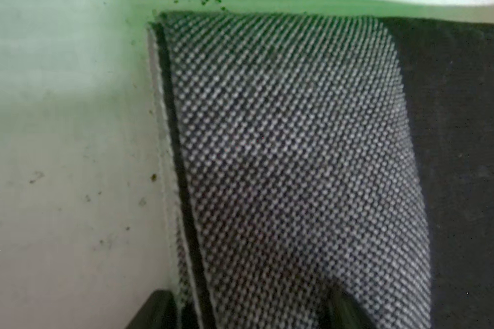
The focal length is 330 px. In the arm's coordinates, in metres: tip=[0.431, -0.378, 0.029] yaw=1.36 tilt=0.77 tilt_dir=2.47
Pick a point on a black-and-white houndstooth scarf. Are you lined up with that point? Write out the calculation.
Black-and-white houndstooth scarf: pixel (483, 173)
Spot straight below the gripper: (249, 311)
Offset right in the picture ≈ 0.088 m
Offset up in the picture ≈ 0.038 m
Picture right, in the arm's axes = (cos(yaw), sin(yaw)) = (cos(1.36), sin(1.36)) = (0.209, 0.978)
Picture up, in the arm's axes = (-sin(yaw), cos(yaw)) = (-0.978, 0.209)
Move = offset right × picture right + offset up × picture up = 0.088 × (0.209, 0.978) + 0.038 × (-0.978, 0.209) = (-0.019, 0.094) m
Target = tip + move = (0.431, -0.378) + (-0.019, 0.094) = (0.412, -0.284) m
Length of the move = √((-0.019)² + 0.094²) = 0.096 m
Lined up (within 0.02 m)? 0.096 ≥ 0.02, so no
